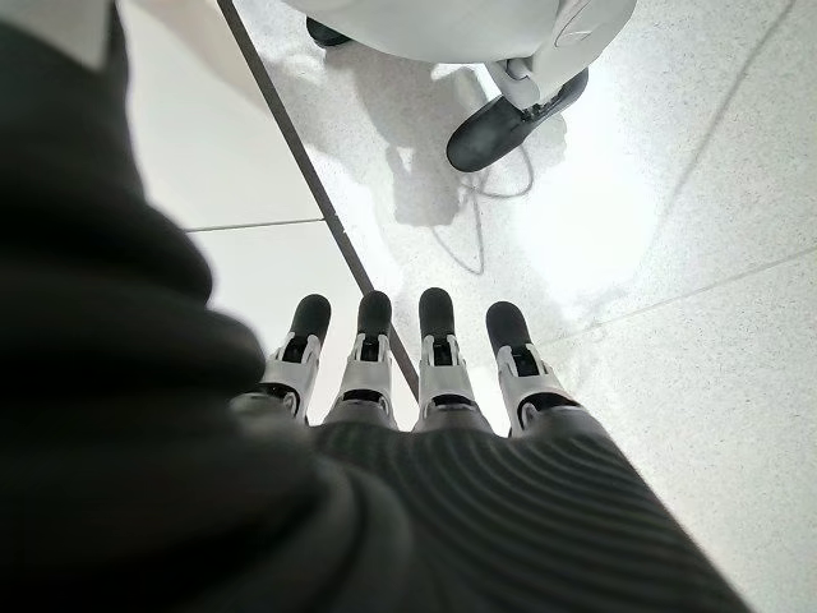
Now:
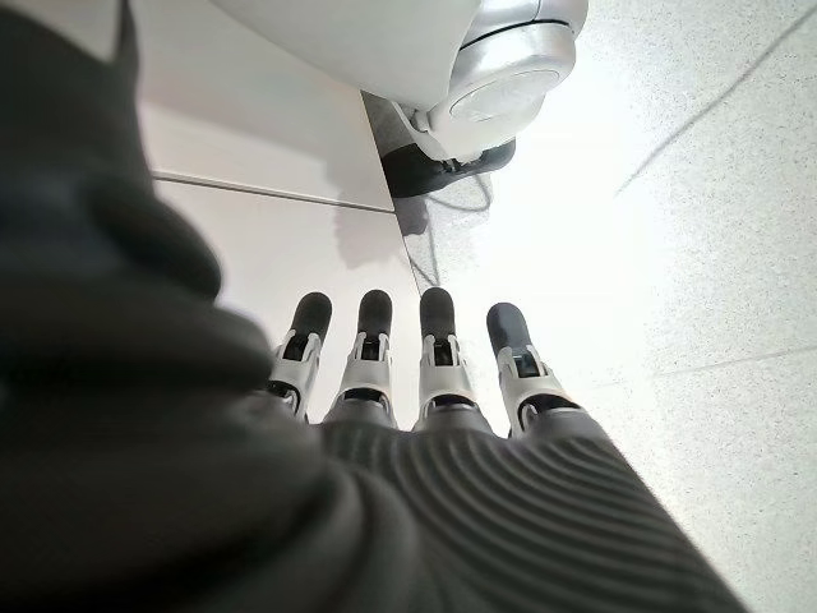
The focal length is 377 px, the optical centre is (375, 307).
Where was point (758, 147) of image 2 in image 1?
[647, 96]
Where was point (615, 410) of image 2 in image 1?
[564, 363]
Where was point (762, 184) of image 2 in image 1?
[657, 130]
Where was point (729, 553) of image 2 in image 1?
[700, 486]
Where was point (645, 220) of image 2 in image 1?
[555, 184]
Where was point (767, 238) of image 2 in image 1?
[672, 180]
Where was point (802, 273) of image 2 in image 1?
[713, 207]
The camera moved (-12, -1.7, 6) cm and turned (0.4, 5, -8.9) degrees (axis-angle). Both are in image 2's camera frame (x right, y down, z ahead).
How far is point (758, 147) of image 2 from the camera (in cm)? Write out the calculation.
Same point in image 1: (647, 96)
Lens distortion: too large to triangulate
Estimated depth ~ 43.1 cm
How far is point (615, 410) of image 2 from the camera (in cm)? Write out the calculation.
Same point in image 1: (564, 363)
Lens distortion: small
Without the rotation = (564, 363) rotated by (-0.4, -5, 8.9) degrees = (514, 389)
Shift in x = 514 - 615 = -101 px
Pixels from centre = 514 - 375 = 139 px
Depth = (focal length * move right - pixels from centre * move ahead) / shift = (377 * (-12) - 139 * 6) / (-101) = (-4524 - 834) / (-101) = -5358 / (-101) = 53.0 cm
